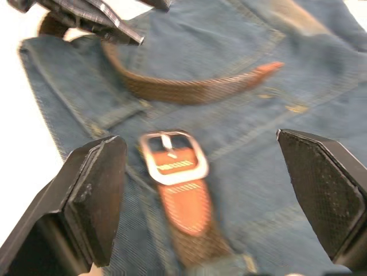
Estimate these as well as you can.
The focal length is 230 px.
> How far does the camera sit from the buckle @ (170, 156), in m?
I'd estimate 0.161 metres.
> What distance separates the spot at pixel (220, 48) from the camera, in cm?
Close to 25.2 centimetres.
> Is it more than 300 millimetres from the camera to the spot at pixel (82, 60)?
No.
